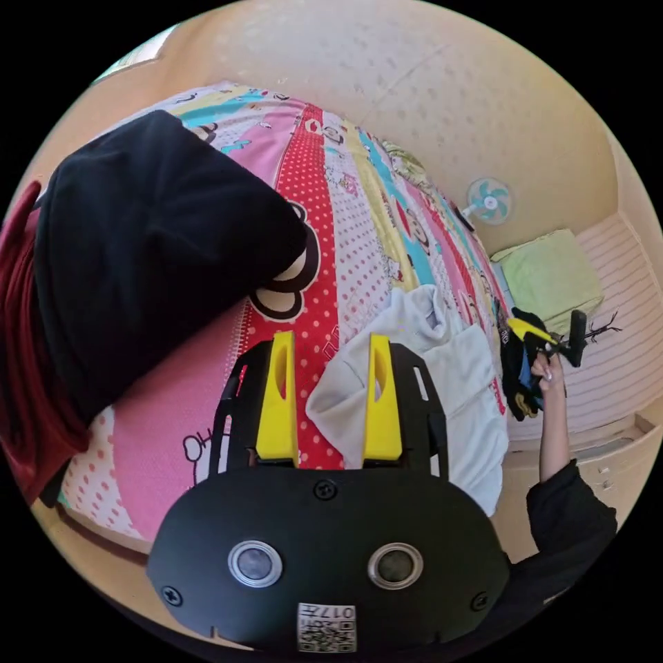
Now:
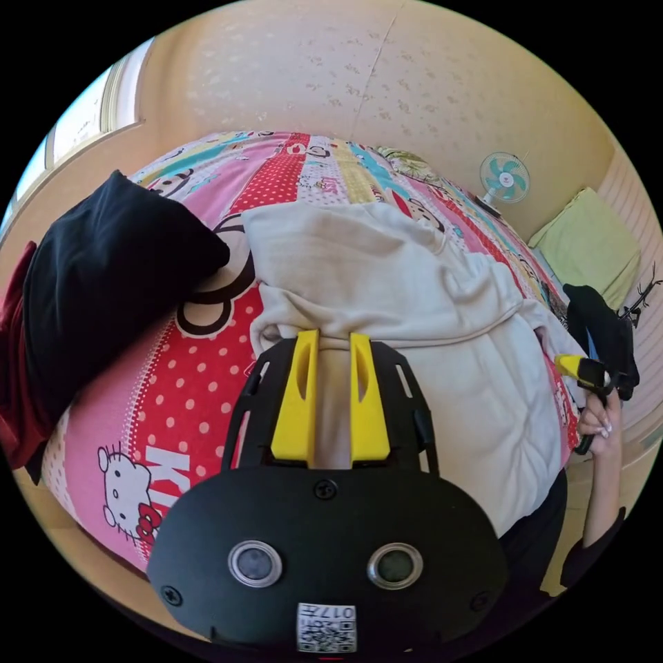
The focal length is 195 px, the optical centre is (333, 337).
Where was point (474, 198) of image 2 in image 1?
[454, 209]
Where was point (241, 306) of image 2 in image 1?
[312, 302]
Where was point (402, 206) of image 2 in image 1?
[403, 219]
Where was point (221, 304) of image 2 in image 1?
[295, 297]
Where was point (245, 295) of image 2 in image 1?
[312, 291]
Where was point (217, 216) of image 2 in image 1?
hidden
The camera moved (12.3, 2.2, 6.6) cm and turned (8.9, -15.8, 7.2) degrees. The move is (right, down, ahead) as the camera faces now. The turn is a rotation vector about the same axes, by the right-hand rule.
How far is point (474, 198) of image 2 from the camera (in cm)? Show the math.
In image 1: (454, 209)
Lens distortion: too large to triangulate
Estimated depth ≈ 97.7 cm
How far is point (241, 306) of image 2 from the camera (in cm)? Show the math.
In image 1: (312, 302)
Lens distortion: too large to triangulate
Estimated depth ≈ 17.1 cm
